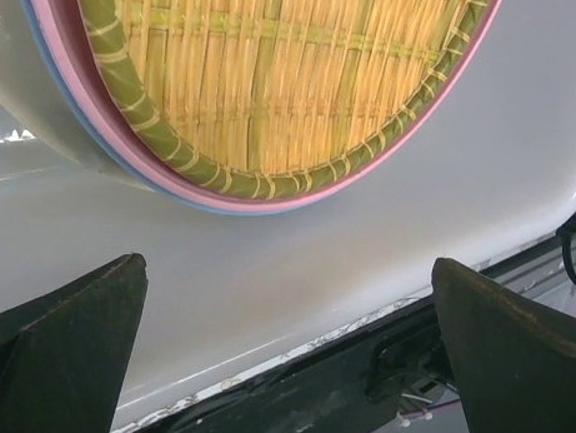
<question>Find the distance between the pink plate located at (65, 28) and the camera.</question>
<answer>0.119 m.</answer>
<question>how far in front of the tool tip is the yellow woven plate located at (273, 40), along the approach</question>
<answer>0.073 m.</answer>
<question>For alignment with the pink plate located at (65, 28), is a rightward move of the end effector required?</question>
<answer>No.</answer>
